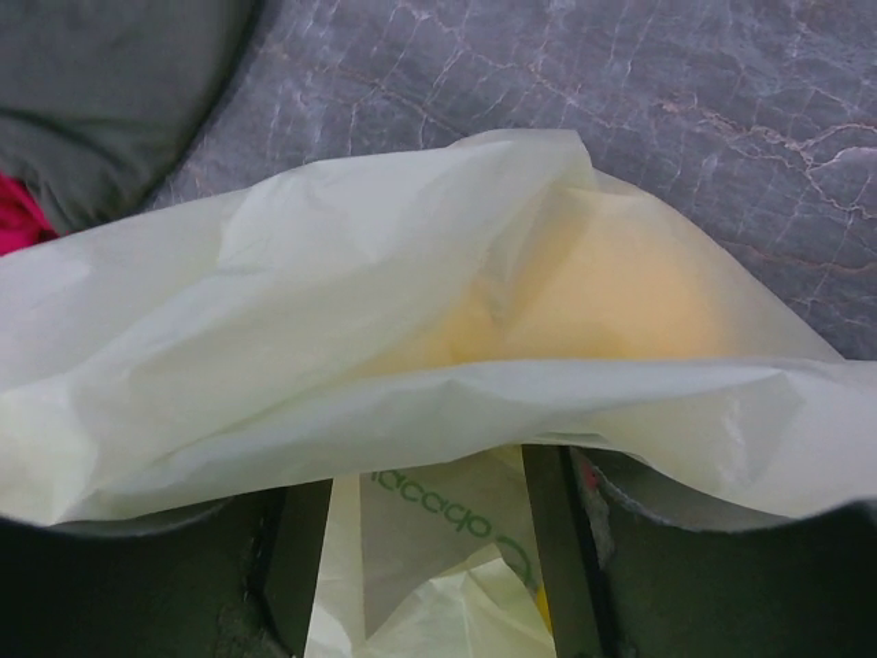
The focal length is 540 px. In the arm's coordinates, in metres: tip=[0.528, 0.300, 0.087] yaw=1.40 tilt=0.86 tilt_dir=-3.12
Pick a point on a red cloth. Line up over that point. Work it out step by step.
Red cloth: at (25, 226)
Spot straight below the gripper: (466, 378)
Gap right in the image ≈ -0.202 m
Gap up in the image ≈ 0.067 m
Image right, in the arm's axes = (cos(yaw), sin(yaw)) = (cos(1.40), sin(1.40)) = (0.170, 0.985)
Image up, in the arm's axes = (-sin(yaw), cos(yaw)) = (-0.985, 0.170)
Move = gap right * image right + gap up * image up = -0.202 * (0.170, 0.985) + 0.067 * (-0.985, 0.170) = (-0.100, -0.188) m
Target = tip + move = (0.528, 0.300) + (-0.100, -0.188) = (0.428, 0.112) m
Length of the move = sqrt((-0.100)^2 + (-0.188)^2) = 0.213 m
Lined up to begin with (within 0.02 m)? 0.213 >= 0.02, so no
